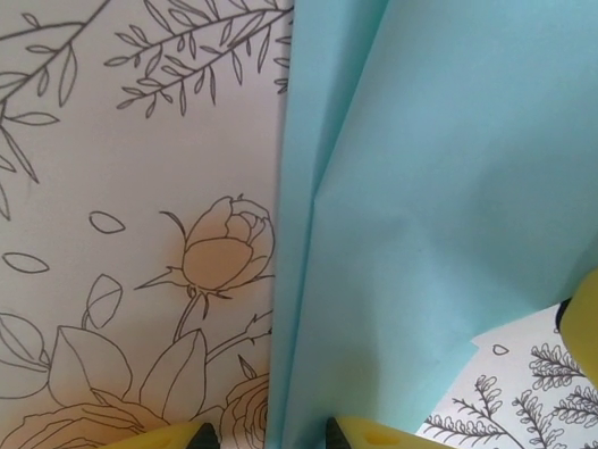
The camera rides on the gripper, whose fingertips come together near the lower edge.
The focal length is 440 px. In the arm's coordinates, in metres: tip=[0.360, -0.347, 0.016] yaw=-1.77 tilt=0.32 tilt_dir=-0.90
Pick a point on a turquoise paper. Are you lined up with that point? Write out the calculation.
Turquoise paper: pixel (464, 201)
Going straight down, the gripper lands at: (266, 435)
Gap right in the image ≈ 0.041 m
Gap up in the image ≈ 0.048 m
Image right, in the arm's axes = (cos(yaw), sin(yaw)) = (cos(-1.77), sin(-1.77)) = (-0.198, -0.980)
Image up, in the arm's axes = (-sin(yaw), cos(yaw)) = (0.980, -0.198)
Move = gap right * image right + gap up * image up = 0.041 * (-0.198, -0.980) + 0.048 * (0.980, -0.198) = (0.039, -0.050) m
Target = tip + move = (0.360, -0.347) + (0.039, -0.050) = (0.399, -0.397) m
Length of the move = sqrt(0.039^2 + (-0.050)^2) = 0.063 m
Lined up (within 0.02 m)? 0.063 >= 0.02, so no
